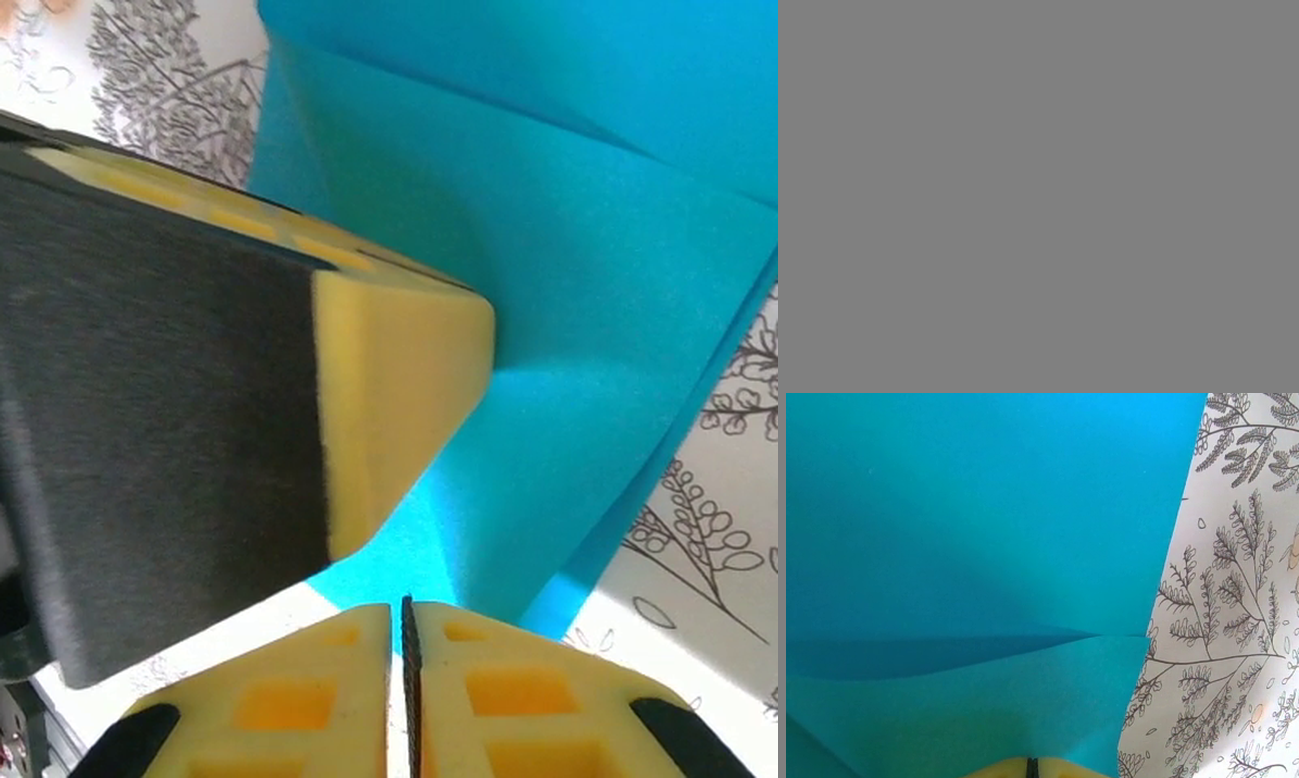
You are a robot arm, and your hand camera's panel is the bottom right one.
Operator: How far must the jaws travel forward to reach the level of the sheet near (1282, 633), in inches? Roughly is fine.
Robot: 3 inches from the fingertips.
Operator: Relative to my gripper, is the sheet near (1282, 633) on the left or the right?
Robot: Going by the photo, right.
